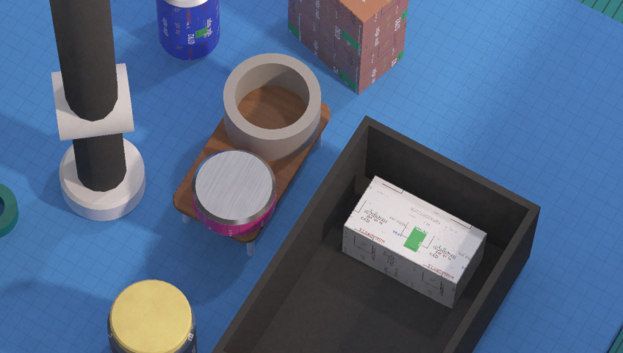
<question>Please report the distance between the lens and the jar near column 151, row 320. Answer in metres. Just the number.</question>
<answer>2.48</answer>
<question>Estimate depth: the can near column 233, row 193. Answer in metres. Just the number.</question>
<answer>2.55</answer>
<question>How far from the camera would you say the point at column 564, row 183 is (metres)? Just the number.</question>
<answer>2.67</answer>
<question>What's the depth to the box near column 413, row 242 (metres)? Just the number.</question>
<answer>2.57</answer>
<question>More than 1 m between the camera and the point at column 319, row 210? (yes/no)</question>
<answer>yes</answer>
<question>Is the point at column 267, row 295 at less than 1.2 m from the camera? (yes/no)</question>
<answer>no</answer>
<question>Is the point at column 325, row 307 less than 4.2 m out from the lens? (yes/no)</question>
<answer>yes</answer>
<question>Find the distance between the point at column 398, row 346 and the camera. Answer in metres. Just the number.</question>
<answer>2.59</answer>
